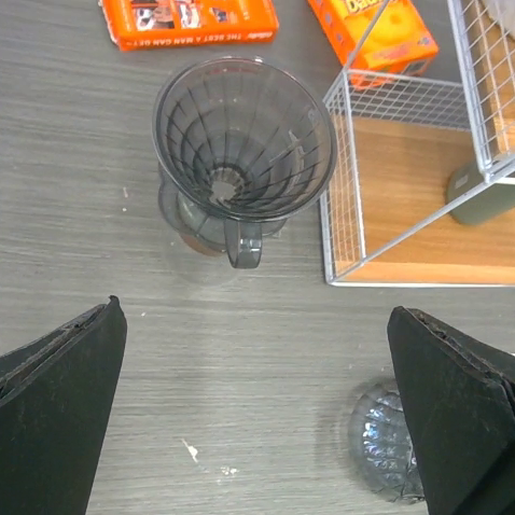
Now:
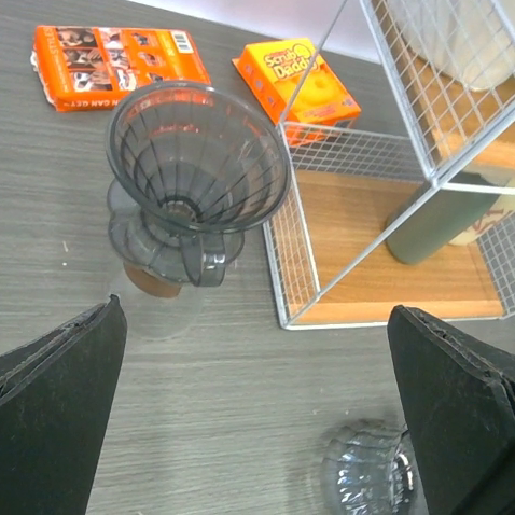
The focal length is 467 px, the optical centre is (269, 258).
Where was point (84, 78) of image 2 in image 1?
[147, 15]
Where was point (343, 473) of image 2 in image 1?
[369, 426]
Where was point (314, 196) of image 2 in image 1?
[375, 148]
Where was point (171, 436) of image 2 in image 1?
[214, 377]
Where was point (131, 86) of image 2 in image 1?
[194, 23]
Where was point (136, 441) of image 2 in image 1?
[182, 378]
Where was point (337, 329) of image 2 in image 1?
[383, 287]
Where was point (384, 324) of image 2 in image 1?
[432, 286]
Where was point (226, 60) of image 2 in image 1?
out of view
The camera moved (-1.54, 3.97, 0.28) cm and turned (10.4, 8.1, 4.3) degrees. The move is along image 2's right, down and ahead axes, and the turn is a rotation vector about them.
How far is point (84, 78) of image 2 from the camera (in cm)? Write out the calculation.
In image 1: (147, 15)
Lens distortion: small
Corrected for the turn = (147, 15) rotated by (-10.4, -8.1, -4.3) degrees = (70, 117)
Parallax in y = 117 - 78 = 39 px
Pixels from centre = 117 - 258 = -141 px
Depth = (focal length * move down - pixels from centre * move ahead) / parallax = (467 * 3.97 - (-141) * 0.28) / 39 = (1853.99 - (-39.48)) / 39 = 1893.47 / 39 = 48.6 cm
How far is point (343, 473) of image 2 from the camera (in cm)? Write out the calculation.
In image 1: (369, 426)
Lens distortion: small
Corrected for the turn = (369, 426) rotated by (-10.4, -8.1, -4.3) degrees = (323, 518)
Parallax in y = 518 - 473 = 45 px
Pixels from centre = 518 - 258 = 260 px
Depth = (focal length * move down - pixels from centre * move ahead) / parallax = (467 * 3.97 - 260 * 0.28) / 45 = (1853.99 - 72.8) / 45 = 1781.19 / 45 = 39.6 cm
